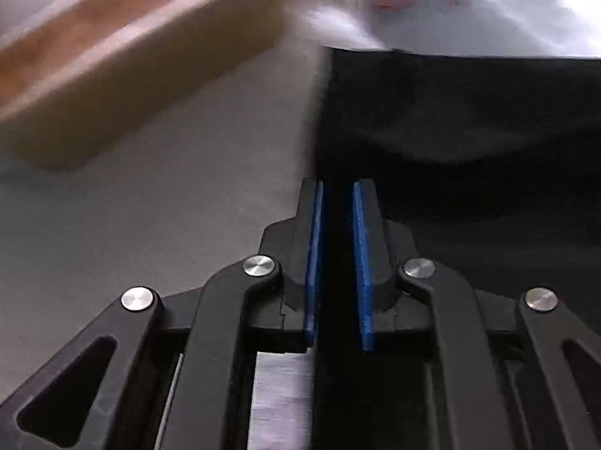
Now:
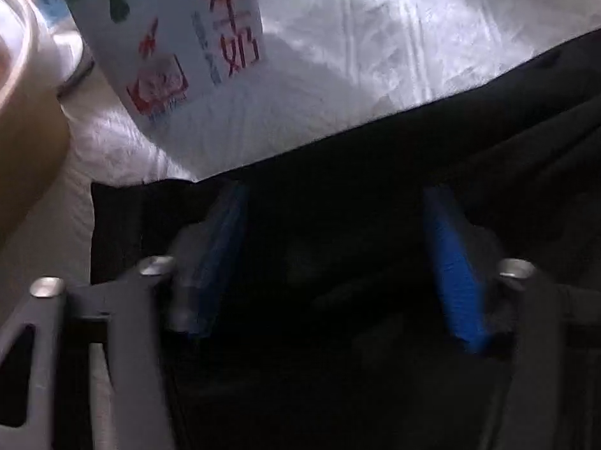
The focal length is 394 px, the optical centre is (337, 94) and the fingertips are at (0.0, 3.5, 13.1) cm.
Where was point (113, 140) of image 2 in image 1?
[333, 30]
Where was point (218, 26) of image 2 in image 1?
out of view
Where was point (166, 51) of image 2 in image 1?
out of view
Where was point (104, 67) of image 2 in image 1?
out of view
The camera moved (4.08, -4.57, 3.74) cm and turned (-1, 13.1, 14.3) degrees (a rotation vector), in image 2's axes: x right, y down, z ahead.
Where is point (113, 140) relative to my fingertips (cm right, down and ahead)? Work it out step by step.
Same point in image 1: (333, 30)
Lens distortion: too large to triangulate
Depth by eye ≈ 13.9 cm
Right of the camera ≈ -9.0 cm
Down from the camera ≈ 1.9 cm
Offset = (right, down, depth) − fingertips = (-9.0, 1.9, 13.9) − (0.0, 3.5, 13.1) = (-9.0, -1.6, 0.8) cm
Would the fingertips close on that exact spot? no
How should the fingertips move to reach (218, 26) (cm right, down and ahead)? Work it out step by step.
Same point in image 1: out of view, so can't triangulate
Depth by eye ≈ 13.8 cm
Right of the camera ≈ -4.3 cm
Down from the camera ≈ -2.5 cm
Offset = (right, down, depth) − fingertips = (-4.3, -2.5, 13.8) − (0.0, 3.5, 13.1) = (-4.3, -6.0, 0.7) cm
Would the fingertips close on that exact spot? no
